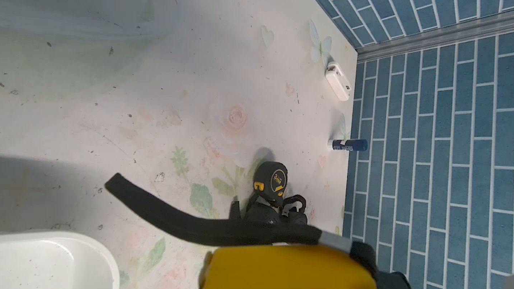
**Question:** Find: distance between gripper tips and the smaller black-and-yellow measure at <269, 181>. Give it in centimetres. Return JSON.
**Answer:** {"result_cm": 31}

